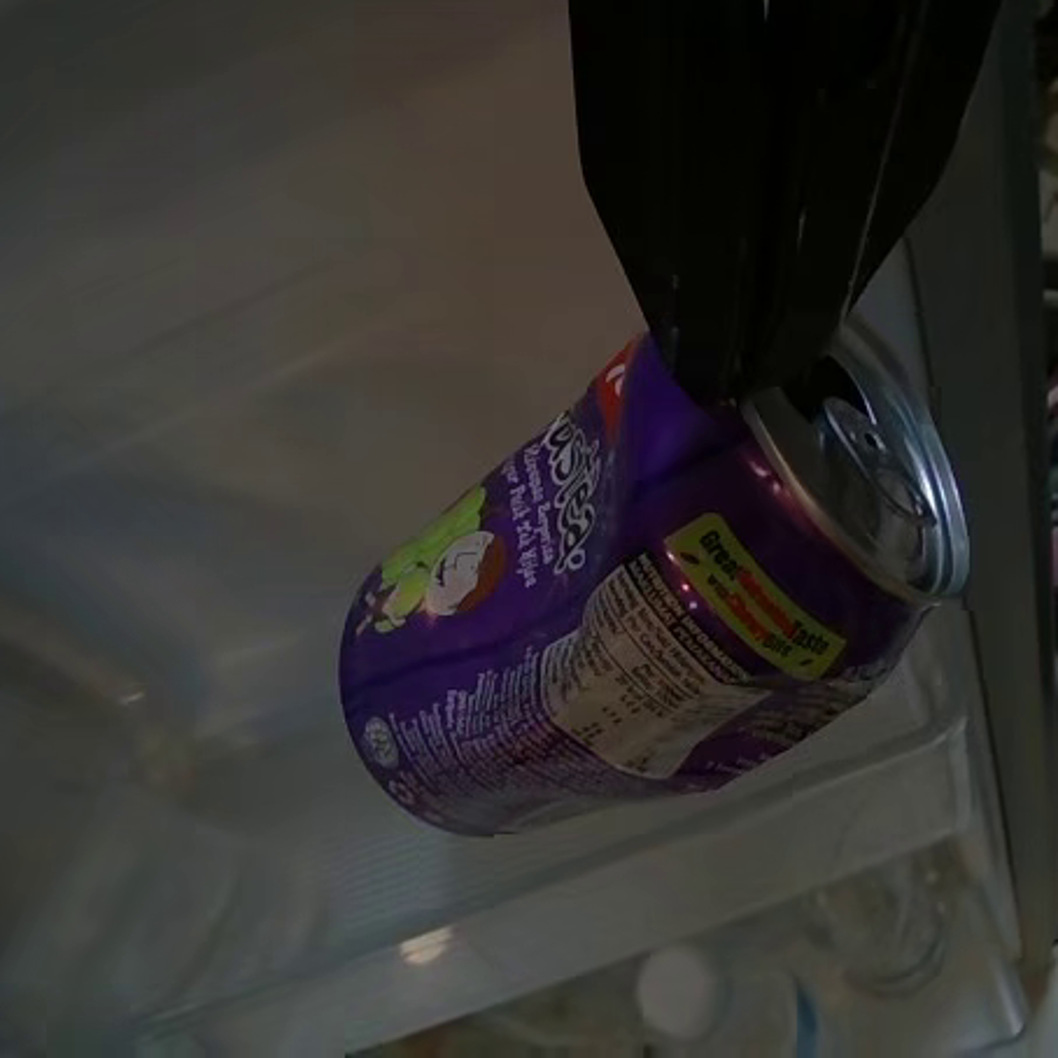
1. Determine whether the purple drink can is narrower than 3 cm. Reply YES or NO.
NO
